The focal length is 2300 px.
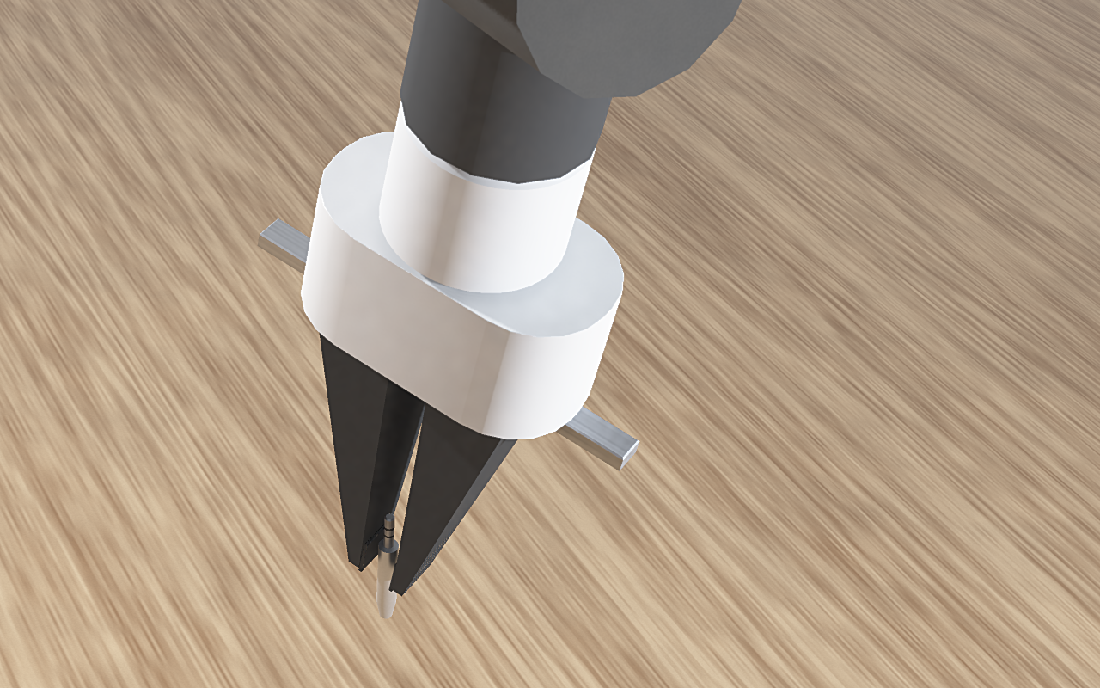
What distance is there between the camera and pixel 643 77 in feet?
1.849

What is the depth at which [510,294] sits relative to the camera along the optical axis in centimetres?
64.1

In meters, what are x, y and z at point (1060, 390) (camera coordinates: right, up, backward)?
(0.332, -0.030, -1.499)

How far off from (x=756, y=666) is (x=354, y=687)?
209mm

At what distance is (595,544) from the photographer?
119.0cm

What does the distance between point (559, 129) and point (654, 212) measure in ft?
3.349

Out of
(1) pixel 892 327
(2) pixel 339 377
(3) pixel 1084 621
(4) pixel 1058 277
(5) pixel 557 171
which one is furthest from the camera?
(4) pixel 1058 277

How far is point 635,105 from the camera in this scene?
180.1 cm

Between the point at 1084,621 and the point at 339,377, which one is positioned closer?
the point at 339,377

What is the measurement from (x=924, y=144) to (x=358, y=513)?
3.969 feet

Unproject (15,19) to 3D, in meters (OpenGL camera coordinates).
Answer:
(-0.386, 0.234, -1.664)

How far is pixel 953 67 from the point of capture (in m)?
2.085

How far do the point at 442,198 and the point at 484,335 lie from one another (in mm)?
44

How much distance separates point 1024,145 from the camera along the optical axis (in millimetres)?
1931

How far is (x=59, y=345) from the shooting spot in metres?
1.249

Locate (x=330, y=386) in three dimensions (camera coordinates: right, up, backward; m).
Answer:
(-0.067, -0.013, -0.704)

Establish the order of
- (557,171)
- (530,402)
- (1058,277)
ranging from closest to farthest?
(557,171) < (530,402) < (1058,277)

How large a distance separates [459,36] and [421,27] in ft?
0.065

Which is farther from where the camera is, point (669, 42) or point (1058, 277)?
point (1058, 277)

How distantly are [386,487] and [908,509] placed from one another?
618mm

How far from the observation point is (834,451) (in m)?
1.347

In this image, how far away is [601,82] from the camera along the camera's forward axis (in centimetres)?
55.7

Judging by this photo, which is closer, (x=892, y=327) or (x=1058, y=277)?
(x=892, y=327)
